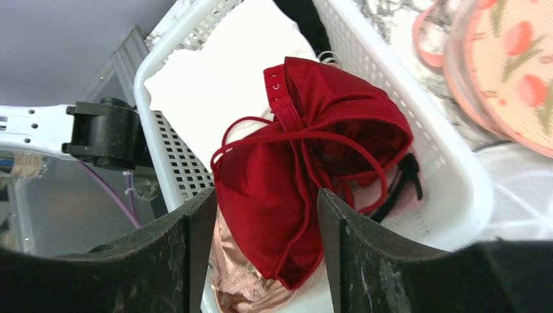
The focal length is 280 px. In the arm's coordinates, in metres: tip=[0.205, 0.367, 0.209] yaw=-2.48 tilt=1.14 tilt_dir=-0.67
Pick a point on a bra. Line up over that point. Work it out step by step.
Bra: pixel (306, 177)
Going straight down, the gripper lands at: (353, 205)
Error right in the picture ≈ -0.004 m
Error up in the picture ≈ 0.017 m
Picture right, in the arm's axes = (cos(yaw), sin(yaw)) = (cos(-2.48), sin(-2.48)) = (-0.789, -0.614)
Picture up, in the arm's axes = (-sin(yaw), cos(yaw)) = (0.614, -0.789)
Move = error right × picture right + error up × picture up = -0.004 × (-0.789, -0.614) + 0.017 × (0.614, -0.789) = (0.014, -0.011) m
Target = tip + move = (0.205, 0.367) + (0.014, -0.011) = (0.219, 0.356) m
Length of the move = √(0.014² + (-0.011)²) = 0.018 m
Lined up before moving (within 0.02 m)? 0.018 < 0.02, so yes
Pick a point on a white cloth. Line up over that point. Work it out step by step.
White cloth: pixel (216, 85)
Going straight down, the gripper lands at: (353, 205)
Error right in the picture ≈ -0.119 m
Error up in the picture ≈ 0.131 m
Picture right, in the arm's axes = (cos(yaw), sin(yaw)) = (cos(-2.48), sin(-2.48)) = (-0.789, -0.614)
Picture up, in the arm's axes = (-sin(yaw), cos(yaw)) = (0.614, -0.789)
Move = error right × picture right + error up × picture up = -0.119 × (-0.789, -0.614) + 0.131 × (0.614, -0.789) = (0.174, -0.030) m
Target = tip + move = (0.205, 0.367) + (0.174, -0.030) = (0.379, 0.337) m
Length of the move = √(0.174² + (-0.030)²) = 0.177 m
Lined up before moving (within 0.02 m)? 0.177 ≥ 0.02, so no
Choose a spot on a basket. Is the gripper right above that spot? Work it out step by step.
Basket: pixel (456, 169)
Going straight down, the gripper lands at: (353, 205)
Error right in the picture ≈ 0.094 m
Error up in the picture ≈ 0.017 m
Picture right, in the arm's axes = (cos(yaw), sin(yaw)) = (cos(-2.48), sin(-2.48)) = (-0.789, -0.614)
Picture up, in the arm's axes = (-sin(yaw), cos(yaw)) = (0.614, -0.789)
Move = error right × picture right + error up × picture up = 0.094 × (-0.789, -0.614) + 0.017 × (0.614, -0.789) = (-0.064, -0.071) m
Target = tip + move = (0.205, 0.367) + (-0.064, -0.071) = (0.141, 0.296) m
Length of the move = √((-0.064)² + (-0.071)²) = 0.096 m
Lined up (within 0.02 m)? 0.096 ≥ 0.02, so no
